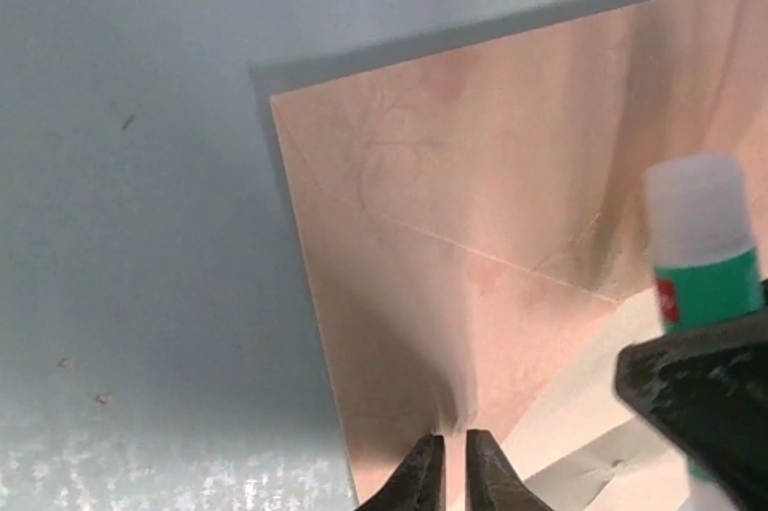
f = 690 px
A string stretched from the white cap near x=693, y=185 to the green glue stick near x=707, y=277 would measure 0.7 in.
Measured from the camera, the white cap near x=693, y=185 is 4.9 in away.
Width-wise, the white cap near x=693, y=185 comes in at 0.7 in.
